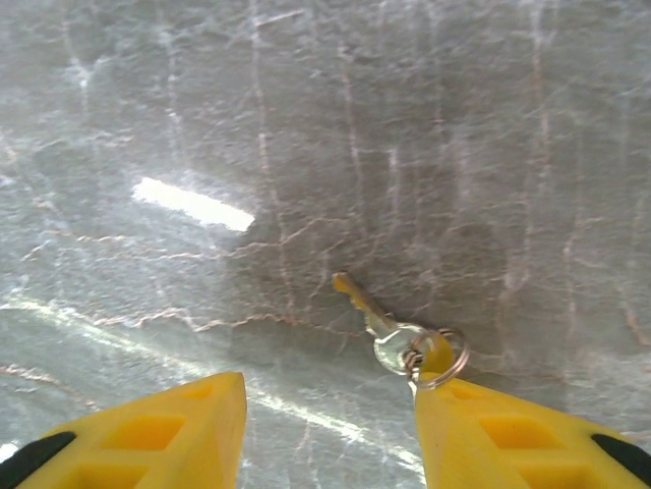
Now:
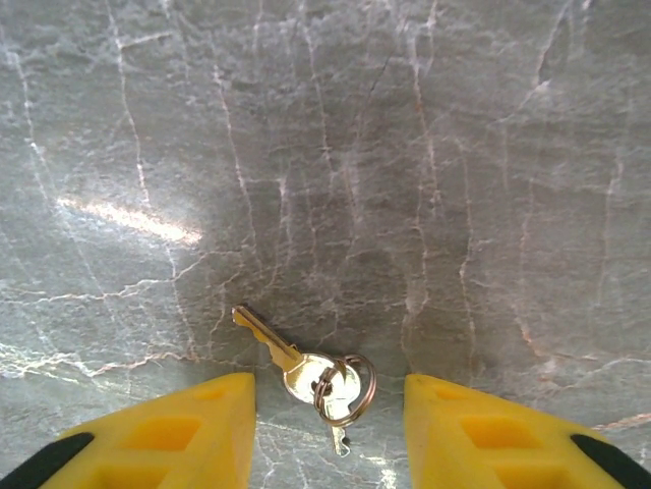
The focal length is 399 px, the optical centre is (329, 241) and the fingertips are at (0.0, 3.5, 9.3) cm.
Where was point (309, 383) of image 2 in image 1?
[400, 354]
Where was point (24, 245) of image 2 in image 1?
[153, 205]
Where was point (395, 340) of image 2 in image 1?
[489, 316]
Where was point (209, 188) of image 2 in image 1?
[323, 158]
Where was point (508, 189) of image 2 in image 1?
[624, 166]
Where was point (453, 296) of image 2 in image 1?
[555, 275]
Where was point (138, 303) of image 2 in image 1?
[246, 264]
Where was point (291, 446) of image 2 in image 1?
[375, 416]
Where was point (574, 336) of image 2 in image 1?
out of view
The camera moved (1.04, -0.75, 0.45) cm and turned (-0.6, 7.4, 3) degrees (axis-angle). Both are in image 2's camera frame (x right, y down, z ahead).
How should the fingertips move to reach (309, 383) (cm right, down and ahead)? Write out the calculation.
Same point in image 1: (400, 354)
Lens distortion: small
Without the rotation = (400, 354) rotated by (0.6, -7.4, -3) degrees = (353, 345)
Disparity in x = 353 - 309 = 44 px
Pixels from centre = 353 - 329 = 24 px
Depth = (focal length * move right - pixels from centre * move ahead) / disparity = (399 * 1.04 - 24 * 0.45) / 44 = (414.96 - 10.8) / 44 = 404.16 / 44 = 9.2 cm
Right of the camera = (x - centre x) * depth / focal length = (309 - 329) * 9.2 / 399 = -0.5 cm
Down from the camera = (y - centre y) * depth / focal length = (383 - 241) * 9.2 / 399 = 3.3 cm
From the fingertips = (right, down, depth) - fingertips = (-0.5, 3.3, 9.2) - (0.0, 3.5, 9.3) = (-0.5, -0.2, -0.1) cm
Between the fingers? yes
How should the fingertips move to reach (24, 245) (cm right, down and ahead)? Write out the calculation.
Same point in image 1: (153, 205)
Lens distortion: small
Without the rotation = (153, 205) rotated by (0.6, -7.4, -3) degrees = (85, 209)
Disparity in x = 85 - 24 = 61 px
Pixels from centre = 85 - 329 = -244 px
Depth = (focal length * move right - pixels from centre * move ahead) / disparity = (399 * 1.04 - (-244) * 0.45) / 61 = (414.96 - (-109.8)) / 61 = 524.76 / 61 = 8.6 cm
Right of the camera = (x - centre x) * depth / focal length = (24 - 329) * 8.6 / 399 = -6.6 cm
Down from the camera = (y - centre y) * depth / focal length = (245 - 241) * 8.6 / 399 = 0.1 cm
From the fingertips = (right, down, depth) - fingertips = (-6.6, 0.1, 8.6) - (0.0, 3.5, 9.3) = (-6.6, -3.4, -0.7) cm
Between the fingers? no
